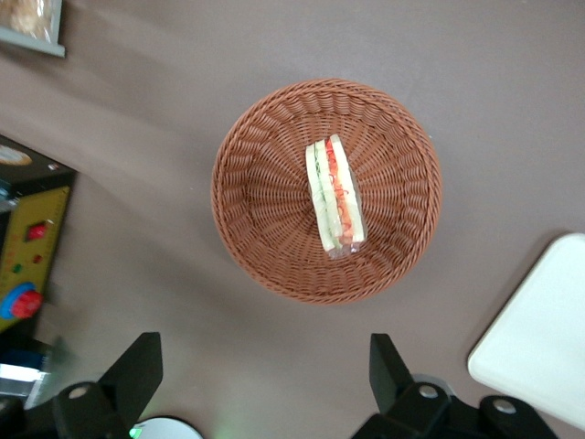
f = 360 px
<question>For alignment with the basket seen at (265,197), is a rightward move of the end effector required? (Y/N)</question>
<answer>N</answer>
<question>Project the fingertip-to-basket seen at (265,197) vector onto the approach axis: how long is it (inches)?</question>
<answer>about 13.8 inches</answer>
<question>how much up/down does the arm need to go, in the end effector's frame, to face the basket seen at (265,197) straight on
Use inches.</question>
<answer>up: 1.3 inches</answer>
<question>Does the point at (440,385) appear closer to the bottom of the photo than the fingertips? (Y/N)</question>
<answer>Y</answer>
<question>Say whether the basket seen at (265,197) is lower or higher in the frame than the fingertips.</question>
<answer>higher</answer>
